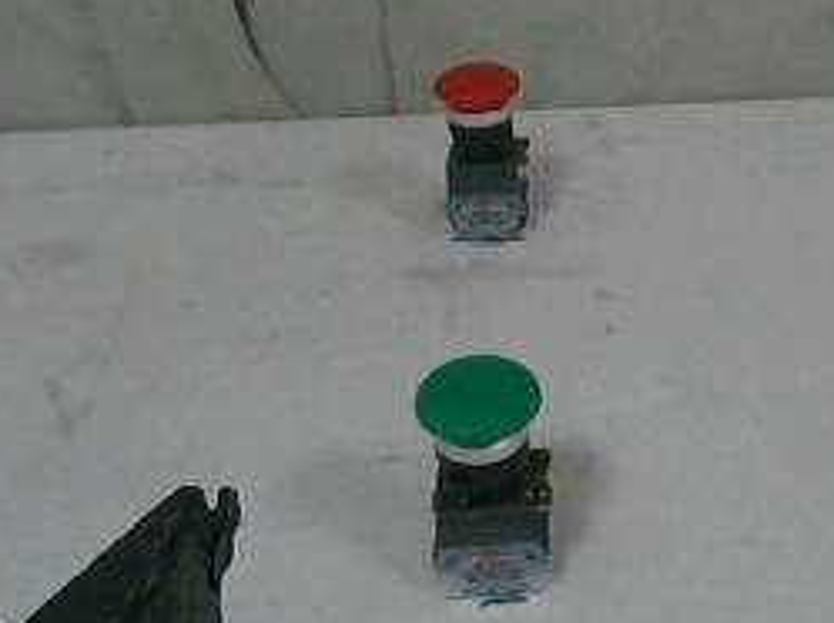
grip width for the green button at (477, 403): 1.5 in
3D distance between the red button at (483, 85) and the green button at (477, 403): 9.1 in
